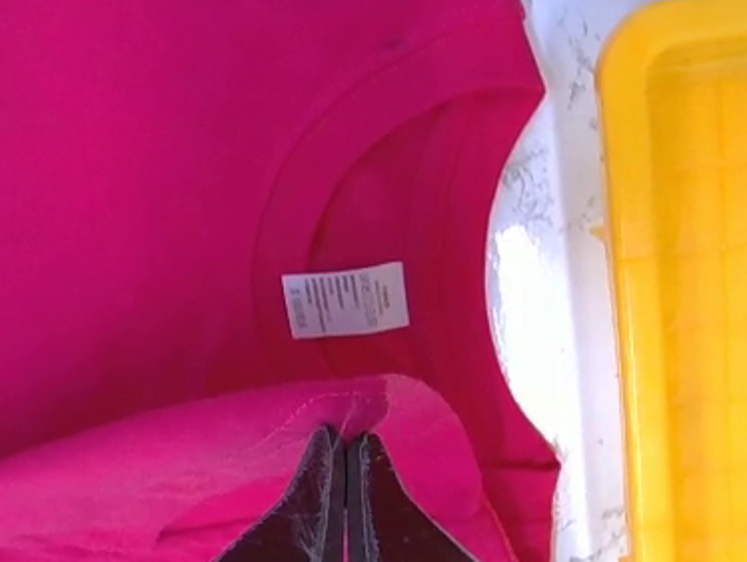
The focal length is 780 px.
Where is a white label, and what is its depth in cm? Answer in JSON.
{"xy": [358, 301], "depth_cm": 28.2}
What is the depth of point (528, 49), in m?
0.25
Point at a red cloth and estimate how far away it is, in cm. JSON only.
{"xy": [48, 107], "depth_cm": 27.0}
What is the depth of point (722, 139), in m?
0.25
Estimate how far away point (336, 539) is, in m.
0.10
